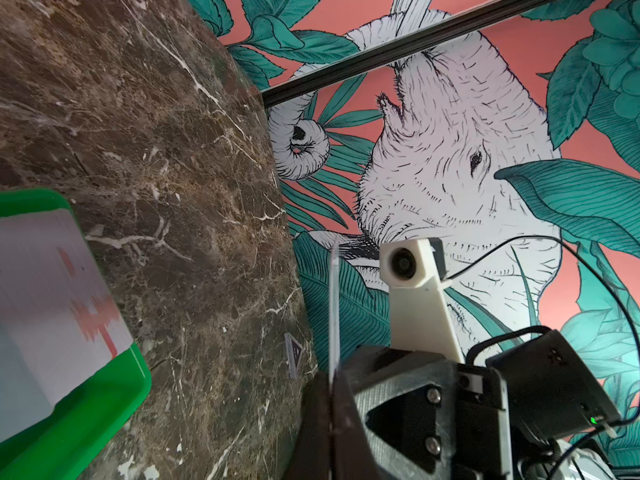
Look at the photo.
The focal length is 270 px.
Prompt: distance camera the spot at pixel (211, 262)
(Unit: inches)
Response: 13.4

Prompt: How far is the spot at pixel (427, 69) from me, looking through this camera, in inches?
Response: 26.1

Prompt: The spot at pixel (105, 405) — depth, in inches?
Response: 6.8

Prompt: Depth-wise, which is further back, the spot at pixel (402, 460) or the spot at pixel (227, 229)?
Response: spot at pixel (227, 229)

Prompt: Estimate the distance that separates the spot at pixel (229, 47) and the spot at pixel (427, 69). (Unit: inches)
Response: 18.7

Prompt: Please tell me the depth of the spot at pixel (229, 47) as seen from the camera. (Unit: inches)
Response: 22.7

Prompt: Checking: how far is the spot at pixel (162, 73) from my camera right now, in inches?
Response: 12.9

